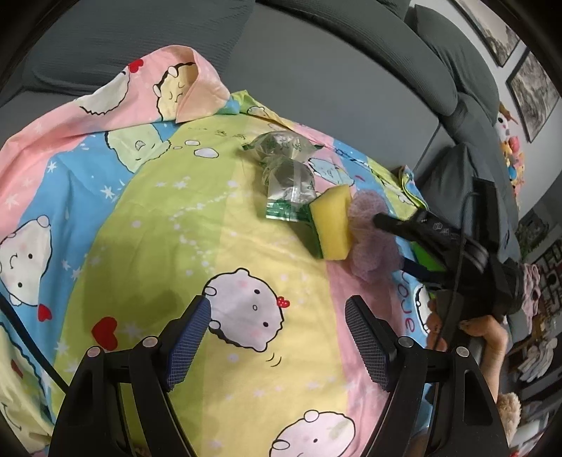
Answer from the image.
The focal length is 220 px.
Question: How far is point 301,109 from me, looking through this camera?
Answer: ~0.518 m

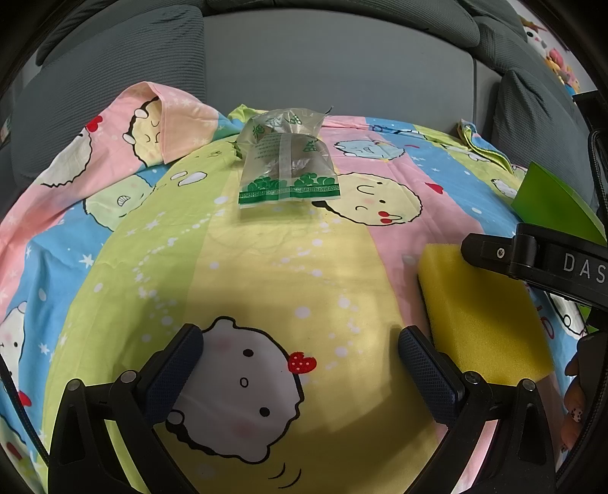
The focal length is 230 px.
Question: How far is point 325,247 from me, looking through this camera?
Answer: ~0.154 m

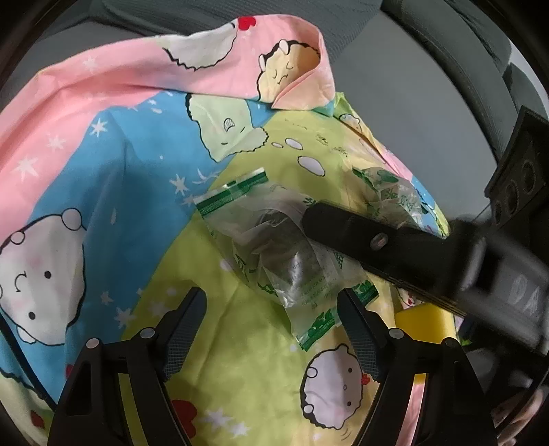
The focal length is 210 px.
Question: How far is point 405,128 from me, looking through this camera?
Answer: ~0.412 m

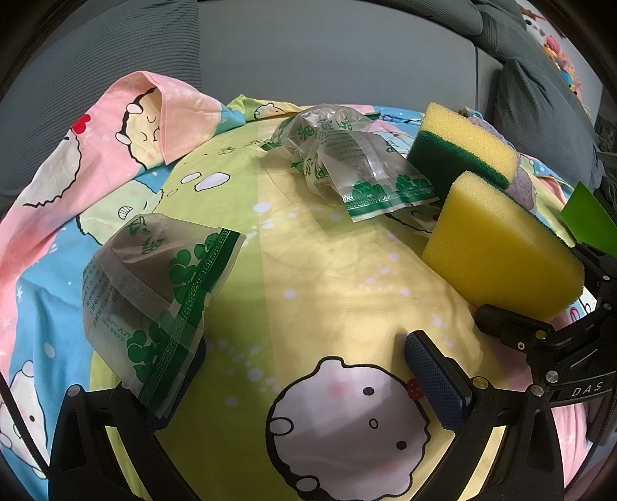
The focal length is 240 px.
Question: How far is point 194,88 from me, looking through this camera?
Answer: ~0.249 m

